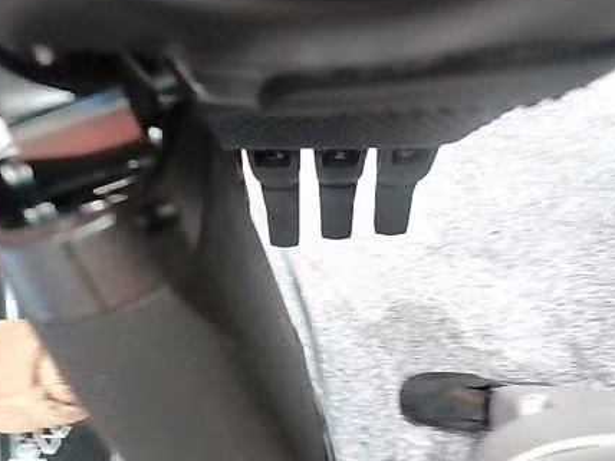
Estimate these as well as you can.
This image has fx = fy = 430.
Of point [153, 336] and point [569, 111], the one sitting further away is point [569, 111].
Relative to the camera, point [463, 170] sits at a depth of 0.65 meters.
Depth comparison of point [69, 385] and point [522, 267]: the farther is point [522, 267].
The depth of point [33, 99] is 0.05 meters.
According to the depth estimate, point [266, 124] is 0.07 meters from the camera.
